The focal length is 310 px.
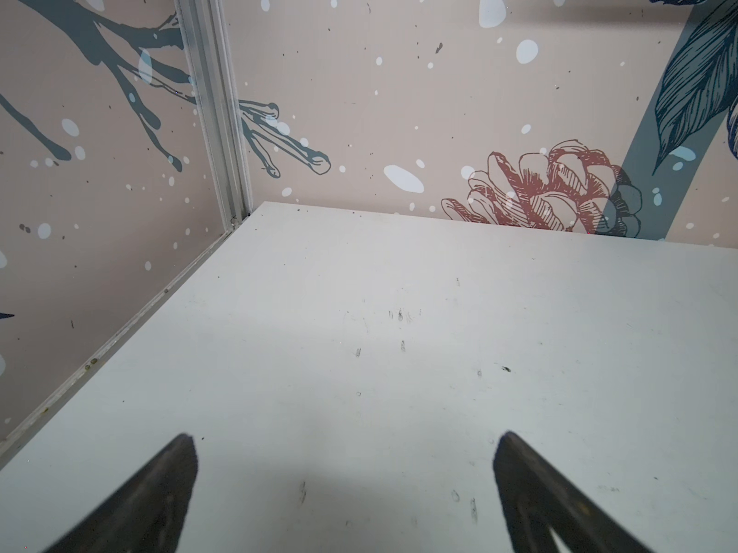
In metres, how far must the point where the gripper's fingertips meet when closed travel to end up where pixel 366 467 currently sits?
0.119

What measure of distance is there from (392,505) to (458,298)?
0.636 ft

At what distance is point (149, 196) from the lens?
1.125ft

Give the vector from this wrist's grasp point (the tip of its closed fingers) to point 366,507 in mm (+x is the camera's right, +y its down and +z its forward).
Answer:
(6, 74, 85)

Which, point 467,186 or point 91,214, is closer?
point 91,214

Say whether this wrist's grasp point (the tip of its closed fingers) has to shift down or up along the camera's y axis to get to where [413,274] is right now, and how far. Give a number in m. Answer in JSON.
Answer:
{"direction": "up", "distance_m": 0.051}

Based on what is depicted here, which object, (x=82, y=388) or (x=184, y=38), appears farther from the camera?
(x=184, y=38)

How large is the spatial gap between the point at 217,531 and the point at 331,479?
0.215 ft

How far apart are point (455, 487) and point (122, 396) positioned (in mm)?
236

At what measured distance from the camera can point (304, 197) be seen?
19.63 inches

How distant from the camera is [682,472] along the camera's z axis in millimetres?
212

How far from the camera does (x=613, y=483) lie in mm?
203

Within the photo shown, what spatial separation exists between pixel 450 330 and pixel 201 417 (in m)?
0.213

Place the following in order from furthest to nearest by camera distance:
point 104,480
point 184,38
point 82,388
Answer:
point 184,38
point 82,388
point 104,480

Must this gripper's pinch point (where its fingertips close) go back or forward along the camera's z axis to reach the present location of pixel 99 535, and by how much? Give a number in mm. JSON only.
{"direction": "back", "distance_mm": 38}

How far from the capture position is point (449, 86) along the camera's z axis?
405 millimetres

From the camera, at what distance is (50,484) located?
0.171 meters

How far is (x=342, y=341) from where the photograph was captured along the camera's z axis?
0.895ft

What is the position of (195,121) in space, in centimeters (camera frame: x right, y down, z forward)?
(-23.9, -19.9, 40.4)

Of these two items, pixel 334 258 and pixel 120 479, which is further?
pixel 334 258

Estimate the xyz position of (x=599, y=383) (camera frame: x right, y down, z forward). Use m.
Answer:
(0.178, 0.077, 0.259)

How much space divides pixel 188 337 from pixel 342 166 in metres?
0.315

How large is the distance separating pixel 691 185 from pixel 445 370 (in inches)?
17.14

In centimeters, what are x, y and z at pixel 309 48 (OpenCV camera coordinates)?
(-7.9, -27.9, 39.6)

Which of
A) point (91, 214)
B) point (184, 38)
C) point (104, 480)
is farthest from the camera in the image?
point (184, 38)

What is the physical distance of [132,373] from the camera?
230 mm

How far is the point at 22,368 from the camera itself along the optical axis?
235 mm
